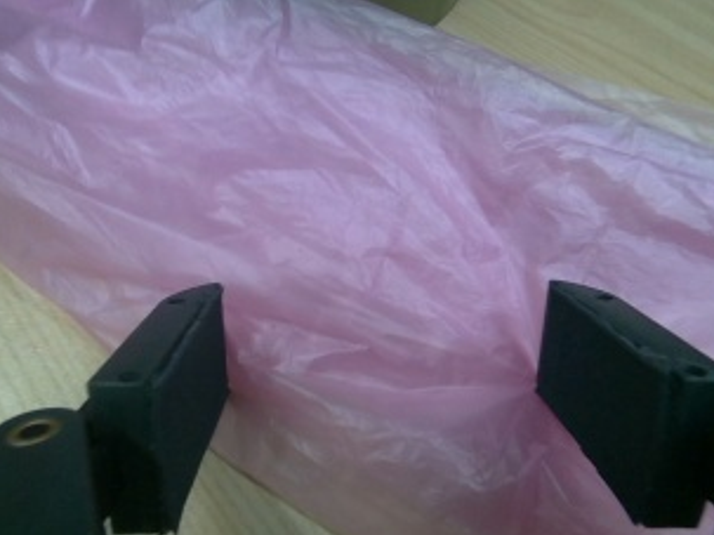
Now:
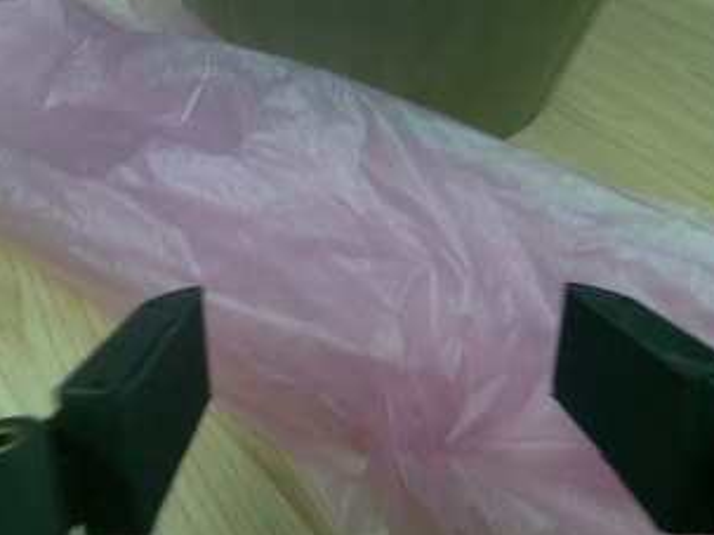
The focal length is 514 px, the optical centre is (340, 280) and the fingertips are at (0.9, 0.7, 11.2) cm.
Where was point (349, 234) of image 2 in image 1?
[267, 145]
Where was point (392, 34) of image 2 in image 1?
out of view
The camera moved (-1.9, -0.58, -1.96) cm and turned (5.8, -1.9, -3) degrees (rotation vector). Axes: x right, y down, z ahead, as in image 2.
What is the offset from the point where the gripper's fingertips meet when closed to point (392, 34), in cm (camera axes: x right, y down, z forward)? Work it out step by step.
Same point in image 1: out of view, so can't triangulate
Depth ≈ 15.9 cm
Right of the camera = (x - centre x) · depth / focal length = (392 - 340) · 15.9 / 514 = 1.6 cm
Down from the camera = (y - centre y) · depth / focal length = (34 - 280) · 15.9 / 514 = -7.6 cm
From the fingertips = (right, down, depth) - fingertips = (1.6, -7.6, 15.9) - (0.9, 0.7, 11.2) = (0.7, -8.3, 4.7) cm
Would closing now pinch that exact spot? no
